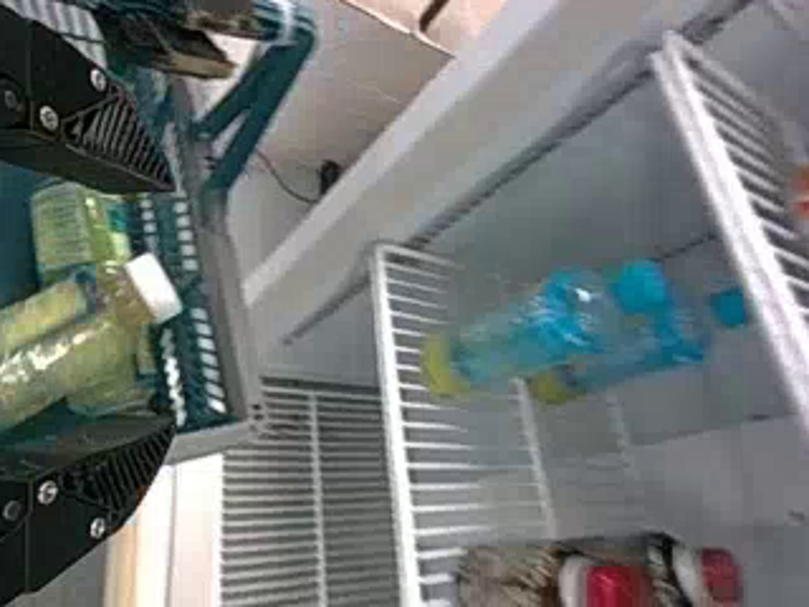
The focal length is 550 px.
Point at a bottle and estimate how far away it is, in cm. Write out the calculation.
Position in the image: (562, 322)
Edges: (510, 308), (530, 373)
Size in the image = sqrt((530 - 510)^2 + (373 - 308)^2) = 68 px
Physical size: about 5.1 cm
Distance = focal length * physical size / size in the image = 550 * 5.1 / 68 = 41.2 cm
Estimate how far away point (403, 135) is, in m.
0.42
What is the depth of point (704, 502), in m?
0.57
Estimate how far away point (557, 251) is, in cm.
58.1
